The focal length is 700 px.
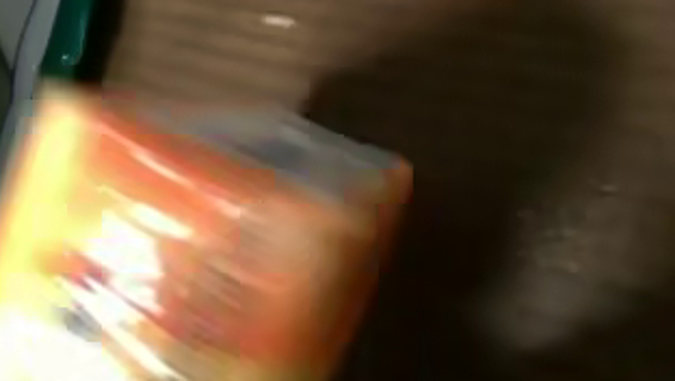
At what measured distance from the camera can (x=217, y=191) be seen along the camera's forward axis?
0.070 metres

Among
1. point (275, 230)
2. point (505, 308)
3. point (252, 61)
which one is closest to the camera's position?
point (275, 230)

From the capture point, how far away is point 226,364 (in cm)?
7.3

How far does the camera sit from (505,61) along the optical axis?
9.2 cm

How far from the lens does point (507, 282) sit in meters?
0.090

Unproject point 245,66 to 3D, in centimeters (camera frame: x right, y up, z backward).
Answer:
(-1.4, 1.9, -11.2)

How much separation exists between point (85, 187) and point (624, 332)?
0.064 m

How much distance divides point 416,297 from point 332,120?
29 mm

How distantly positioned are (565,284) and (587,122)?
0.020 metres

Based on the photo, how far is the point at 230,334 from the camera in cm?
7.2

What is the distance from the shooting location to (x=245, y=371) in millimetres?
73

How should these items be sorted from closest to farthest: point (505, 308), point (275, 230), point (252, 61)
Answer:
point (275, 230)
point (505, 308)
point (252, 61)

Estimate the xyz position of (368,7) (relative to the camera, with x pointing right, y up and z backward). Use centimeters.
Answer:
(0.5, 2.6, -10.2)

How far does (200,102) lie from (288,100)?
0.017 metres

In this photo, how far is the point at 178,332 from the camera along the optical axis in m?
0.073

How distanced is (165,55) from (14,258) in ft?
0.169

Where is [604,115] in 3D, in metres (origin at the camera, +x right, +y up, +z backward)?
(0.033, 0.009, -0.086)

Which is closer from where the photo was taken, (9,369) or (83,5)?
(9,369)

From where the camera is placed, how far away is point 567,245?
87 millimetres

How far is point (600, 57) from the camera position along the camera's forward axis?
0.086 m

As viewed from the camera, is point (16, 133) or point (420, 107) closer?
point (420, 107)

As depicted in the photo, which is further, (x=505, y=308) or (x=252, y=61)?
(x=252, y=61)
